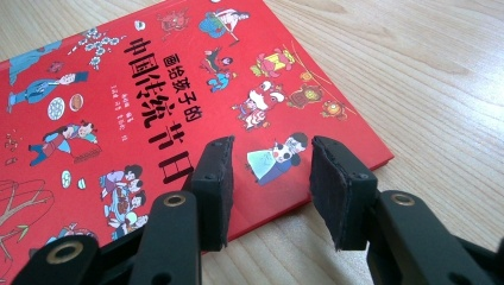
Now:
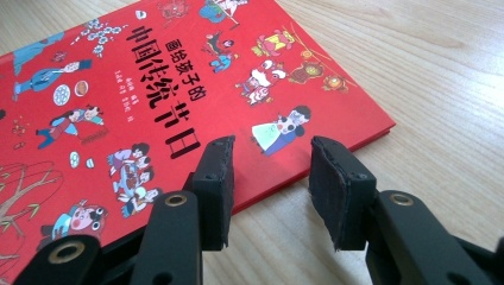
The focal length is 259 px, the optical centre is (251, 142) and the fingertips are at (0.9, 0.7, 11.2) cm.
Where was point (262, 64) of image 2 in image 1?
[260, 85]
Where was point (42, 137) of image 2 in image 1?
[34, 153]
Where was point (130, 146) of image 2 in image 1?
[123, 168]
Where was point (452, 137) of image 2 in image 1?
[451, 171]
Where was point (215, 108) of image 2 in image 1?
[211, 131]
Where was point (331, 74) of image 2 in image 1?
[330, 99]
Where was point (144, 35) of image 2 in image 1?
[142, 47]
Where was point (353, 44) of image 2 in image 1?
[355, 65]
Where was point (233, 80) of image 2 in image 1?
[230, 101]
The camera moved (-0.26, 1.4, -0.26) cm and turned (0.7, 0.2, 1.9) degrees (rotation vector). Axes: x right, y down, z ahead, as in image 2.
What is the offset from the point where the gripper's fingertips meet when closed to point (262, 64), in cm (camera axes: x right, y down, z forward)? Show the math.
Match in image 1: (260, 85)
Lens distortion: small
Corrected for the turn = (260, 85) rotated by (-0.7, -0.2, -1.9) degrees = (257, 88)
Disparity in y = 88 - 64 = 24 px
Pixels from centre = 88 - 142 = -54 px
Depth = (focal length * move down - pixels from centre * move ahead) / disparity = (259 * 1.4 - (-54) * (-0.26)) / 24 = (362.6 - 14.04) / 24 = 348.56 / 24 = 14.5 cm
Right of the camera = (x - centre x) * depth / focal length = (262 - 251) * 14.5 / 259 = 0.6 cm
Down from the camera = (y - centre y) * depth / focal length = (64 - 142) * 14.5 / 259 = -4.4 cm
Offset = (right, down, depth) - fingertips = (0.6, -4.4, 14.5) - (0.9, 0.7, 11.2) = (-0.3, -5.1, 3.3) cm
Between the fingers? no
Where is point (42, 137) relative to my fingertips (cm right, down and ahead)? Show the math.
Match in image 1: (34, 153)
Lens distortion: small
Corrected for the turn = (34, 153) rotated by (-0.7, -0.2, -1.9) degrees = (33, 163)
Disparity in y = 163 - 137 = 26 px
Pixels from centre = 163 - 142 = 21 px
Depth = (focal length * move down - pixels from centre * move ahead) / disparity = (259 * 1.4 - 21 * (-0.26)) / 26 = (362.6 - (-5.46)) / 26 = 368.06 / 26 = 14.2 cm
Right of the camera = (x - centre x) * depth / focal length = (42 - 251) * 14.2 / 259 = -11.5 cm
Down from the camera = (y - centre y) * depth / focal length = (137 - 142) * 14.2 / 259 = -0.3 cm
Offset = (right, down, depth) - fingertips = (-11.5, -0.3, 14.2) - (0.9, 0.7, 11.2) = (-12.4, -1.0, 3.0) cm
Between the fingers? no
